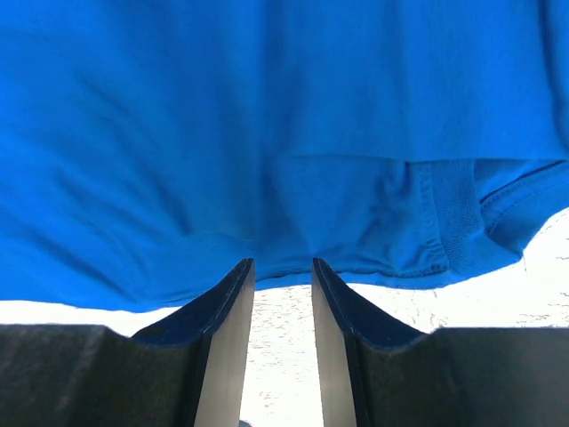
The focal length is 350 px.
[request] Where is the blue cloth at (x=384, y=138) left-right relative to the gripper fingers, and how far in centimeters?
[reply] For the blue cloth: 3.7 cm right.
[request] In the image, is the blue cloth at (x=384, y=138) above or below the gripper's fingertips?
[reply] In the image, the blue cloth at (x=384, y=138) is above the gripper's fingertips.
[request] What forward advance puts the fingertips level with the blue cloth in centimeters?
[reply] The blue cloth is 2.0 cm ahead.
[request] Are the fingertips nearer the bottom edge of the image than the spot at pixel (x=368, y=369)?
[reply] No.
